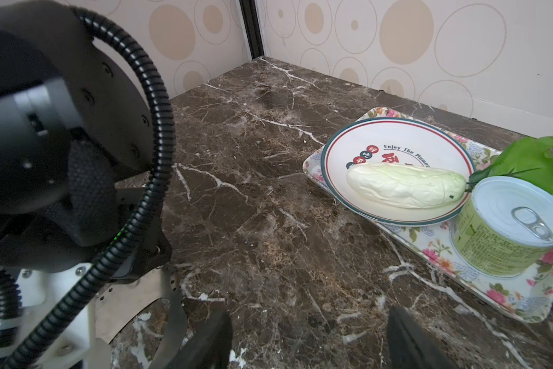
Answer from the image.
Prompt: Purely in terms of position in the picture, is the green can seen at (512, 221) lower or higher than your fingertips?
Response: Higher.

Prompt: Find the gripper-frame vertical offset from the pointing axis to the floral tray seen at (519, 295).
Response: Down: 10.3 cm.

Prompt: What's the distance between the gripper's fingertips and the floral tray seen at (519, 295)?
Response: 24.9 cm.

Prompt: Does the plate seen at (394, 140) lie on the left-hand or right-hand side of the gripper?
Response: Right.

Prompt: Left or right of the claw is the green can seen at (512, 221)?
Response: Right.

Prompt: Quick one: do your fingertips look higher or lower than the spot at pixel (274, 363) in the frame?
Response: Higher.

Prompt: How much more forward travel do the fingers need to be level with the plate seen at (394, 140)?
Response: 30.3 cm.

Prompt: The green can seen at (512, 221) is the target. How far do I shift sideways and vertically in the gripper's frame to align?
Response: Right: 18.4 cm; down: 3.4 cm.

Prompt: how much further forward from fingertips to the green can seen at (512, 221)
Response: 11.2 cm.

